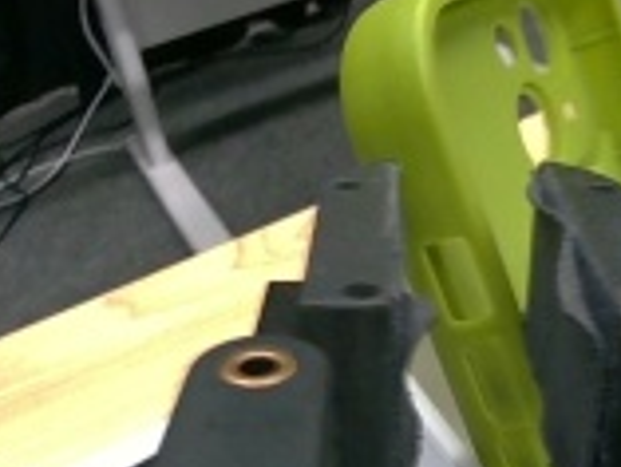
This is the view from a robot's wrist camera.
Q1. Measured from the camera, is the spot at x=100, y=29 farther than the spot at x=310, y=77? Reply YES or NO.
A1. NO.

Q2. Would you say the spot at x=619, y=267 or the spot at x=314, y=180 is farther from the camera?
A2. spot at x=314, y=180

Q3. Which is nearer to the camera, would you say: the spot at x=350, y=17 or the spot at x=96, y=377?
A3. spot at x=96, y=377

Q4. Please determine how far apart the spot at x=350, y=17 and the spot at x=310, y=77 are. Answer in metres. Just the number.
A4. 0.3

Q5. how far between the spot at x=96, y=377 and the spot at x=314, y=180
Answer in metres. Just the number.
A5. 1.3

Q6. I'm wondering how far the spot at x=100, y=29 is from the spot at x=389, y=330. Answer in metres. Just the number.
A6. 1.6

